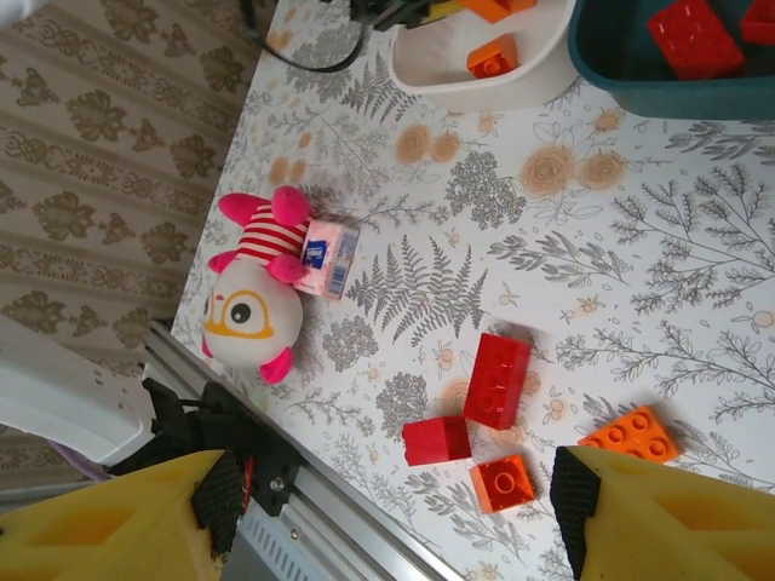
When the pink-and-white plush doll near x=254, y=303 and the long red brick near x=498, y=379 are compared, the object closer to the robot's fingertips is the long red brick.
As seen in the photo, from the small pink card near x=329, y=257 the gripper is off to the right.
Toward the small pink card near x=329, y=257, the long red brick near x=498, y=379 must move in the image in this vertical direction: up.
